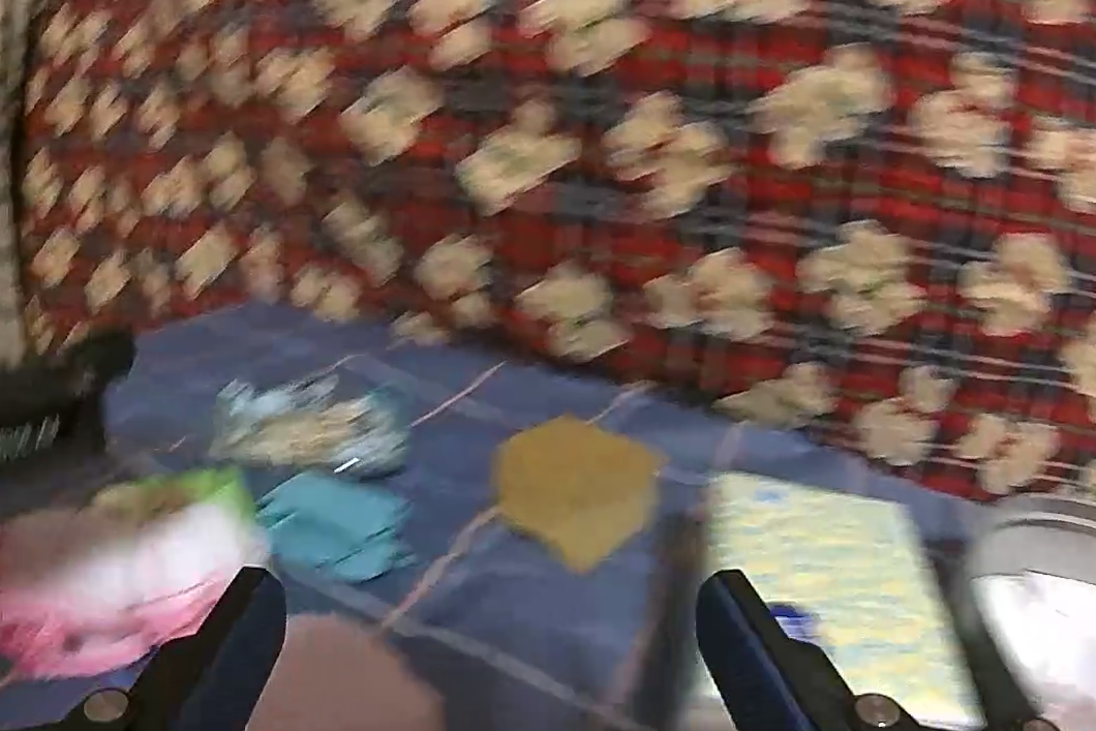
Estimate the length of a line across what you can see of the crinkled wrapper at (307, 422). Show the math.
Actual span ≈ 9.6 cm
Edges: (216, 413), (407, 433)
Apparent span = √((407 - 216)² + (433 - 413)²) = 192 px
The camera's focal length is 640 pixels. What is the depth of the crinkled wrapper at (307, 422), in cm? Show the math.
Distance = focal length · actual span / apparent span = 640 · 9.6 / 192 = 32.0 cm
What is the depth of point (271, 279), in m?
0.602
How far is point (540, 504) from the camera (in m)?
0.276
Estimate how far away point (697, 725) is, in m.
0.158
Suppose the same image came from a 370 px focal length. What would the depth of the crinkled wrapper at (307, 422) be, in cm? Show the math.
Distance = focal length · actual span / apparent span = 370 · 9.6 / 192 = 18.5 cm
